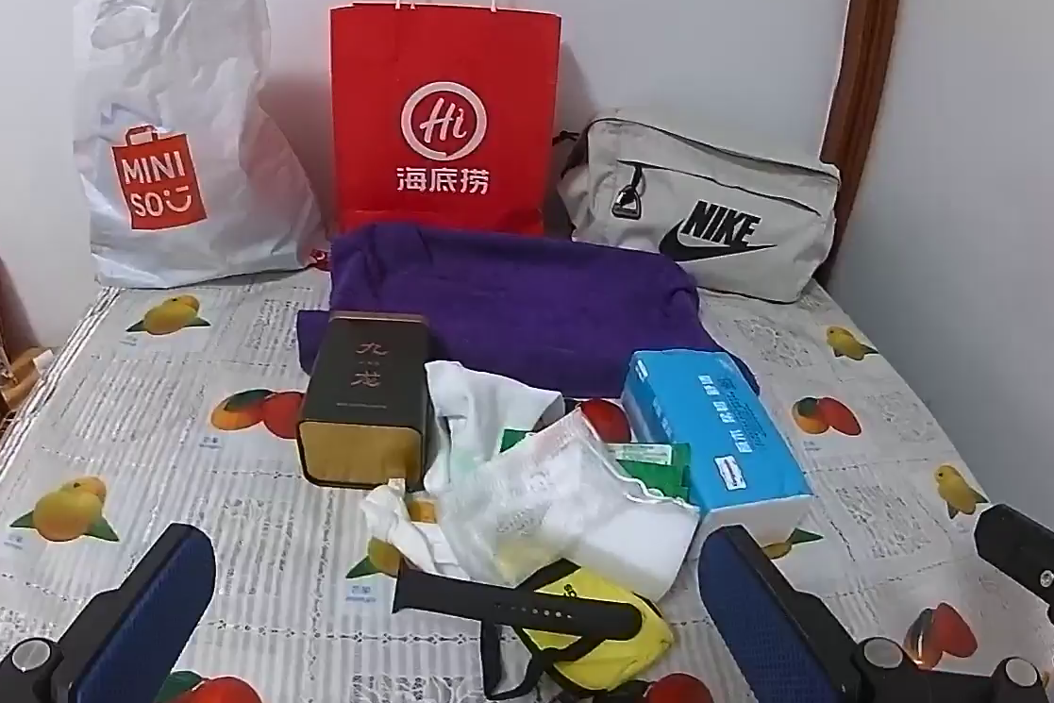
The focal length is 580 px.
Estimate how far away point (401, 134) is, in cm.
55.5
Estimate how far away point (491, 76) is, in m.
0.52
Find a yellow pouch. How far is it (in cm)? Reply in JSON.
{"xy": [644, 654], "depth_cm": 25.9}
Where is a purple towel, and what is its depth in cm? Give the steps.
Location: (516, 297)
Opposite edges: (330, 281), (717, 342)
Apparent span = √((717 − 330)² + (342 − 281)²) = 392 px
Physical span ≈ 35.7 cm
Distance from the camera = focal length × physical span / apparent span = 580 × 35.7 / 392 = 52.8 cm
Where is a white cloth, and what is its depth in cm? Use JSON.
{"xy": [488, 402], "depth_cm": 38.0}
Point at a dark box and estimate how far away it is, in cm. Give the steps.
Location: (365, 402)
Opposite edges: (305, 396), (431, 407)
Apparent span = √((431 − 305)² + (407 − 396)²) = 126 px
Physical span ≈ 8.1 cm
Distance from the camera = focal length × physical span / apparent span = 580 × 8.1 / 126 = 37.3 cm
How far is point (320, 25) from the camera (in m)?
0.57
